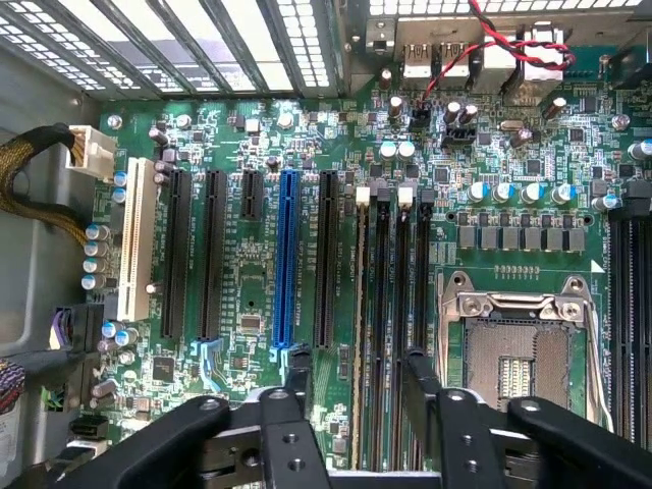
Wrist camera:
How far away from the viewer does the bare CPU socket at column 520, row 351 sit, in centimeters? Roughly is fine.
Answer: The camera sees the bare CPU socket at column 520, row 351 at a depth of 19 centimetres.
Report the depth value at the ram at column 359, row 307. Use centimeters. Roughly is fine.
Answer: From the lens, the ram at column 359, row 307 is about 20 centimetres away.
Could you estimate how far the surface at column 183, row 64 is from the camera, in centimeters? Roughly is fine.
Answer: The z-distance from the camera to the surface at column 183, row 64 is 19 centimetres.
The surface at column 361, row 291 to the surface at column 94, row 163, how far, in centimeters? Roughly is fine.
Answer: The surface at column 94, row 163 lies at a distance from the surface at column 361, row 291 of about 16 centimetres.
